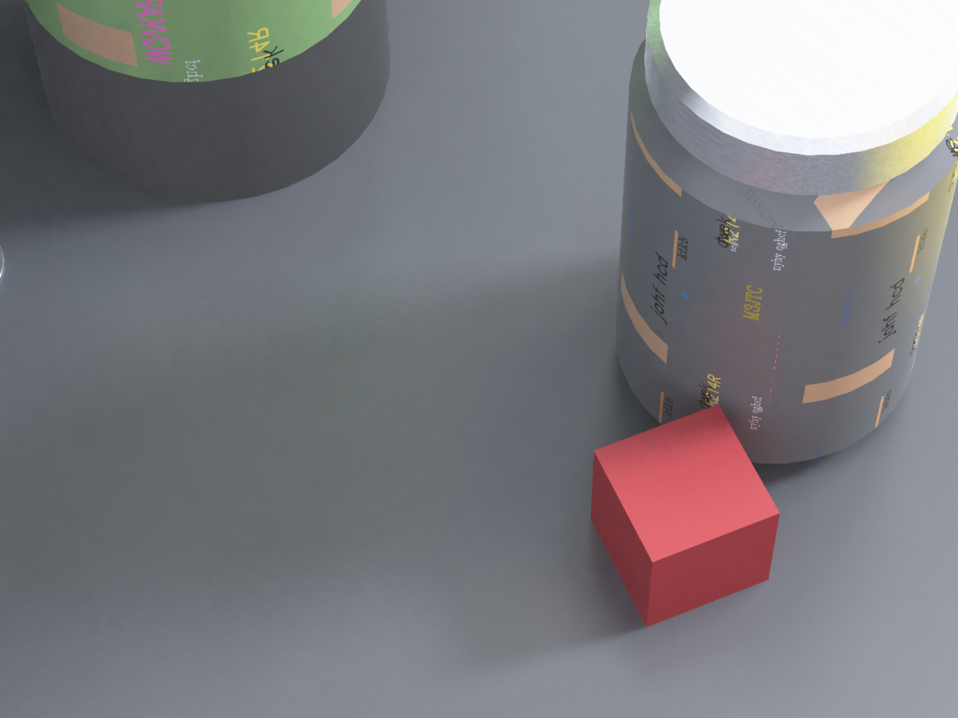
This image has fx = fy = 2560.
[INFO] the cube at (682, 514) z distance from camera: 470 mm
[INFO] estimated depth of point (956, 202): 540 mm
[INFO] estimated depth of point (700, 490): 472 mm
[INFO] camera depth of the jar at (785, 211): 434 mm
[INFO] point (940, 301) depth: 526 mm
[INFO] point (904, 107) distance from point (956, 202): 121 mm
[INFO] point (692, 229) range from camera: 446 mm
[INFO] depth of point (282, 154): 534 mm
